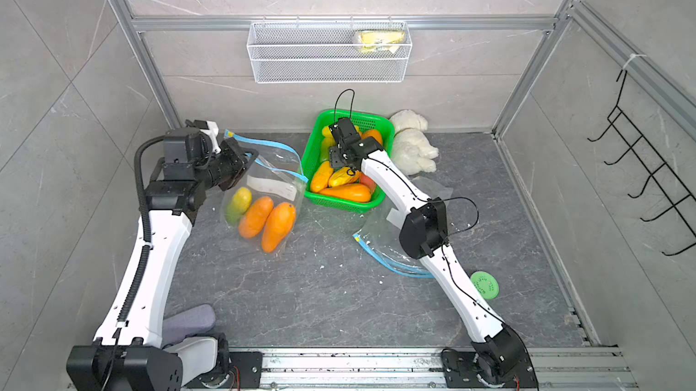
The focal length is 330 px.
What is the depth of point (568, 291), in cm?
91.8
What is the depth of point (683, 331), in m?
0.645
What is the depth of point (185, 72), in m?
1.079
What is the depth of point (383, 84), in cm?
111.2
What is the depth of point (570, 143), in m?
0.938
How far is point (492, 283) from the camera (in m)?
0.831
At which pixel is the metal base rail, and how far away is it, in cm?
(315, 382), 74.3 cm
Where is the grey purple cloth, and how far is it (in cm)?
(200, 319), 79.6 cm
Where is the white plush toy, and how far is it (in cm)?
(414, 153), 102.4 cm
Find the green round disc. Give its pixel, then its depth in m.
(489, 289), 0.822 m
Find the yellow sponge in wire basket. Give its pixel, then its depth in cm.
(371, 41), 86.9 cm
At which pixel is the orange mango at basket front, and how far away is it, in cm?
(361, 193), 96.2 cm
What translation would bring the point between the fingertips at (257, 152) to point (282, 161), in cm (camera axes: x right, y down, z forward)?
4.9, 1.9, 6.3
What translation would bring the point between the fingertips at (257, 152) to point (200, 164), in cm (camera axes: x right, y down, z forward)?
-7.0, 2.5, -15.8
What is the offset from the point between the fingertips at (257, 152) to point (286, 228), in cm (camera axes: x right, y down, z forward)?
4.9, 19.8, 13.6
